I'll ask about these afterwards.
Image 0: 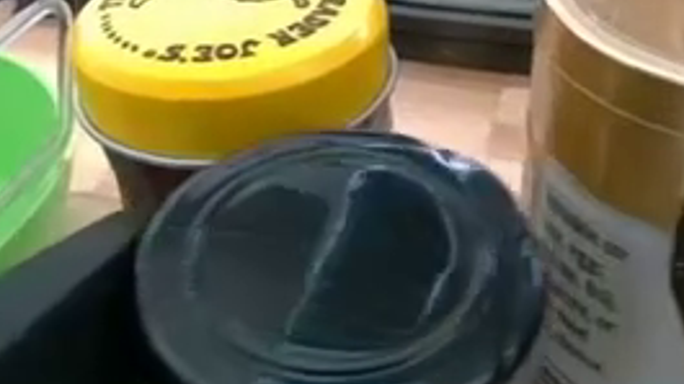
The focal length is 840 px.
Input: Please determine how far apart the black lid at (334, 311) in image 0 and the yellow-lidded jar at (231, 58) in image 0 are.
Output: About 4.3 centimetres.
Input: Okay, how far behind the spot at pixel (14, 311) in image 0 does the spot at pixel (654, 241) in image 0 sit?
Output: The spot at pixel (654, 241) in image 0 sits 3.6 centimetres further back.
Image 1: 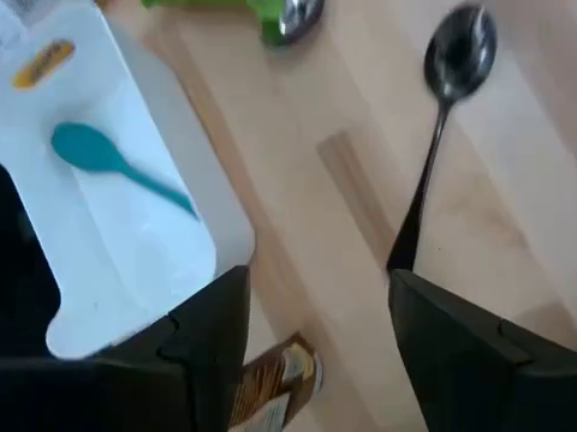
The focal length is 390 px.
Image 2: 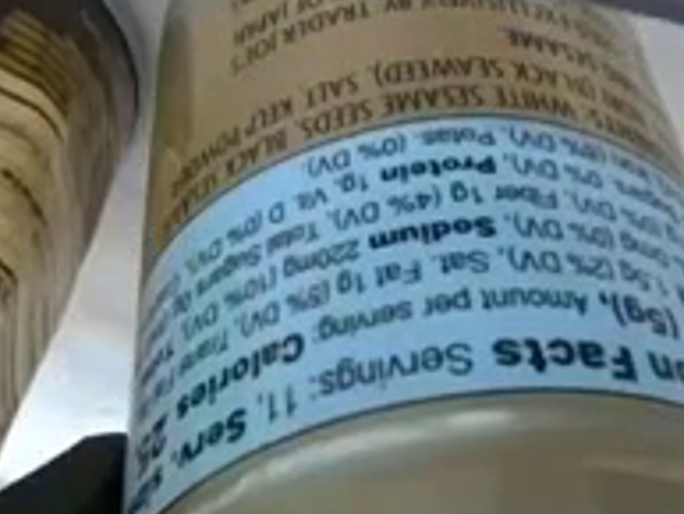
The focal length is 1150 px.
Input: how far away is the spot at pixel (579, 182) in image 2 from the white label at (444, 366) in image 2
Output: Looks like 2.4 centimetres.
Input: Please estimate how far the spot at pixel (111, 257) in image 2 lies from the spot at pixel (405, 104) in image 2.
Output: Close to 11.3 centimetres.
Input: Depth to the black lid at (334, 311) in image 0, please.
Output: Close to 8.7 centimetres.
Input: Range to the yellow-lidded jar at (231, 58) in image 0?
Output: Maybe 11.4 centimetres.
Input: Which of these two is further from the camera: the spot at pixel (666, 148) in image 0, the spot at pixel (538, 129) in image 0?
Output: The spot at pixel (538, 129) in image 0, by depth.
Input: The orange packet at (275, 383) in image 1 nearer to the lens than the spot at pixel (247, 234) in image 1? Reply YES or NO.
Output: YES
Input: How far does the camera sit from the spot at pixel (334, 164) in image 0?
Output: Around 10.1 centimetres.
